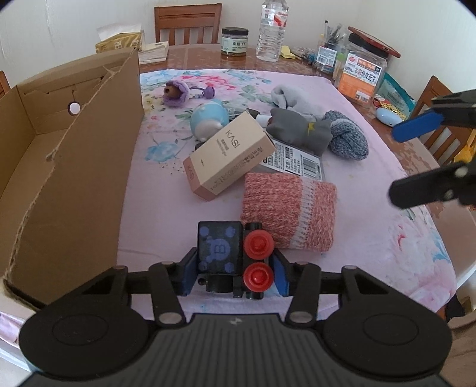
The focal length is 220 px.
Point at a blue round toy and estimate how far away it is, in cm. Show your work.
Pixel: (208, 117)
Opposite edges: (191, 131), (224, 106)
Size in pixels = sqrt((224 - 191)^2 + (131 - 106)^2) = 41 px
Real size ≈ 4.5 cm
Depth = focal length * real size / size in pixels = 220 * 4.5 / 41 = 24.1 cm
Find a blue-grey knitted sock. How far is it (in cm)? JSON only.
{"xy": [349, 141], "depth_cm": 23.4}
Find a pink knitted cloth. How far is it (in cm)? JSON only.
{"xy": [293, 207], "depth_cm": 16.3}
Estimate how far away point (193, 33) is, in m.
1.00
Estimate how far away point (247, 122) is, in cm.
18.1
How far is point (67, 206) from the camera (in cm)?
8.7
